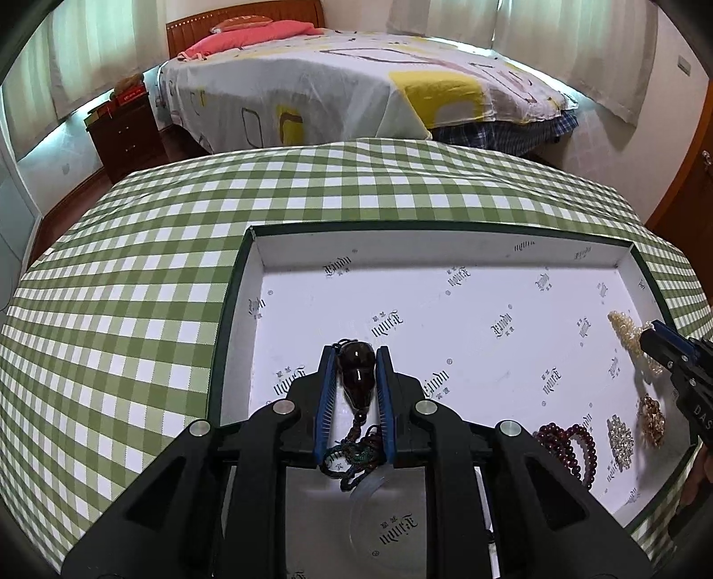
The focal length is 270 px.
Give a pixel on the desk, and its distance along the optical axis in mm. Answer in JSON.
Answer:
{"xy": [134, 312], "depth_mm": 147}

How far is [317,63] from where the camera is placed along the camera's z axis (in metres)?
0.316

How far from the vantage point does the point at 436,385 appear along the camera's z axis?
0.426 ft

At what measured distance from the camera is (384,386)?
88mm

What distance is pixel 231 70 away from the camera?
1.571 ft

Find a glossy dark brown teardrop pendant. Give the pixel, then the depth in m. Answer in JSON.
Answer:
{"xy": [357, 379], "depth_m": 0.116}

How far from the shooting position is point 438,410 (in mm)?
71

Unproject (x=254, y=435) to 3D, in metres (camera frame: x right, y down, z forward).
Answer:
(-0.027, 0.039, 0.061)

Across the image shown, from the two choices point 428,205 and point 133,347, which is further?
point 428,205

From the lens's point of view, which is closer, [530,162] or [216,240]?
[216,240]

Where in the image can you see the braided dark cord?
(352, 454)

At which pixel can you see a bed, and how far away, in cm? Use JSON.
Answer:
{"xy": [357, 80], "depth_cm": 28.8}

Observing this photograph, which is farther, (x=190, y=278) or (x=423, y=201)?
(x=423, y=201)

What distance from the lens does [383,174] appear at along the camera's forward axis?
0.775 feet

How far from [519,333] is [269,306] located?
151 millimetres

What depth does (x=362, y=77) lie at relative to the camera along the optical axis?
282mm

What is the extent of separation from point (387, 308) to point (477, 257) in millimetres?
72

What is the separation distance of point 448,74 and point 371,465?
19.57 inches

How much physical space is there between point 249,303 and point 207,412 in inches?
2.53

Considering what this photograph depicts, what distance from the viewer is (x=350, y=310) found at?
153 millimetres

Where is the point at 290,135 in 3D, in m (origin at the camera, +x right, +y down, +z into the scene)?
(-0.127, -0.289, 0.454)
